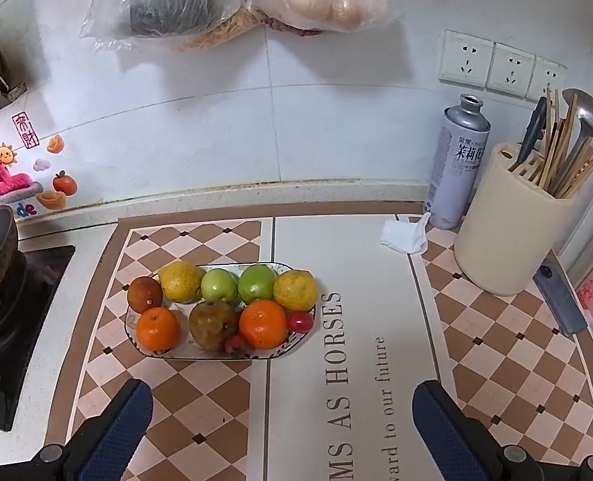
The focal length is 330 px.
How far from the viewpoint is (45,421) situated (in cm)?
33.8

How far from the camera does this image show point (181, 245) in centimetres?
57.5

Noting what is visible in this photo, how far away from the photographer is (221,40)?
382 mm

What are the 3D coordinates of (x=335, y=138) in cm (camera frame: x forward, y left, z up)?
(55.0, -6.6, 17.6)

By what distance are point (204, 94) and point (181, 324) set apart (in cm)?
35.6

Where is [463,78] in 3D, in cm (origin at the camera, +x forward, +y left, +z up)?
(44.8, -26.9, 27.2)

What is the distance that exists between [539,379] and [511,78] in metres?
0.48

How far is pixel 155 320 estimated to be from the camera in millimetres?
400

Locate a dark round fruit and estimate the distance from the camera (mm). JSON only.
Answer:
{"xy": [144, 294], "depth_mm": 425}

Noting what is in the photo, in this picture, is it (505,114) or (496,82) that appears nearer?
(496,82)

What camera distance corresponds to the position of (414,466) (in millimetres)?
306

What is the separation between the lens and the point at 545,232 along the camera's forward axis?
1.206ft

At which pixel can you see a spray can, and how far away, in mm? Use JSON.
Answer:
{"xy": [457, 163], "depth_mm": 480}

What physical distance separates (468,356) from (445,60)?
0.44 m

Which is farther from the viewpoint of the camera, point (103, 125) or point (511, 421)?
point (103, 125)

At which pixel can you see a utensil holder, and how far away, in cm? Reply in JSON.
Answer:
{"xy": [508, 225], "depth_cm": 39.6}

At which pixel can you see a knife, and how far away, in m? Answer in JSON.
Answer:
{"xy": [560, 301], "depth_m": 0.444}

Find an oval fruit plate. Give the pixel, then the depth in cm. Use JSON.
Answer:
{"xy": [197, 353], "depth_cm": 41.5}

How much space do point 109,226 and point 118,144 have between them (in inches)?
7.69

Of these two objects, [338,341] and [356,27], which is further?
[338,341]

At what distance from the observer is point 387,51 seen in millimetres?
432

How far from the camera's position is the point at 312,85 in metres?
0.48

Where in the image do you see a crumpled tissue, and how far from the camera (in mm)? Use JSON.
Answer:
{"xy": [404, 237], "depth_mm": 549}
